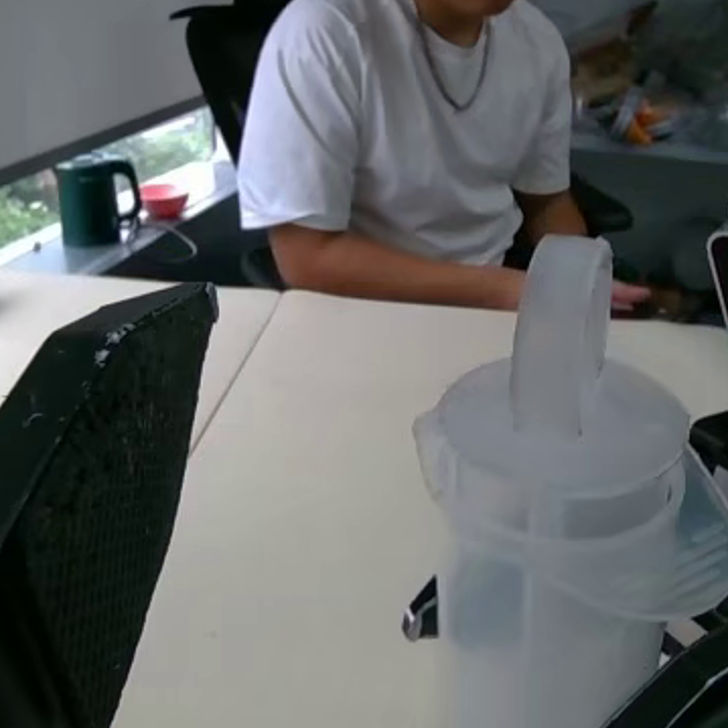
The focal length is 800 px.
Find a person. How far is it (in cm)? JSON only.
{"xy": [416, 108], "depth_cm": 89.1}
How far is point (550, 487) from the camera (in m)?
0.11
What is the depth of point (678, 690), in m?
0.13
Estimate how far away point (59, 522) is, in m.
0.06
